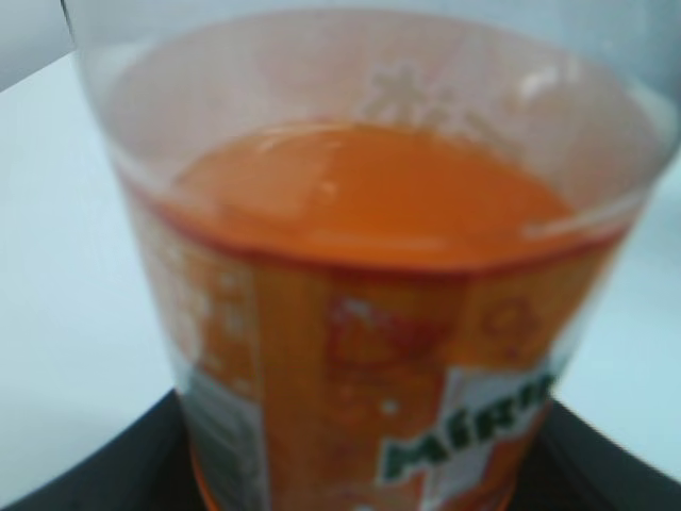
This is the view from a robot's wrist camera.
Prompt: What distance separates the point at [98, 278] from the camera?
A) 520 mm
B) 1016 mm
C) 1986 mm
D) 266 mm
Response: D

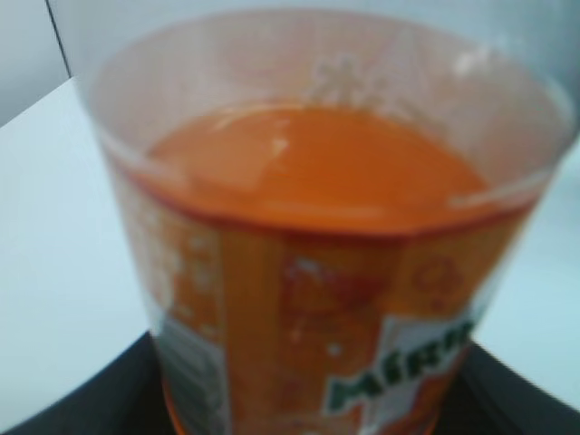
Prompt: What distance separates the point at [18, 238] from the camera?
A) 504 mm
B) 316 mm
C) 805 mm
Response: B

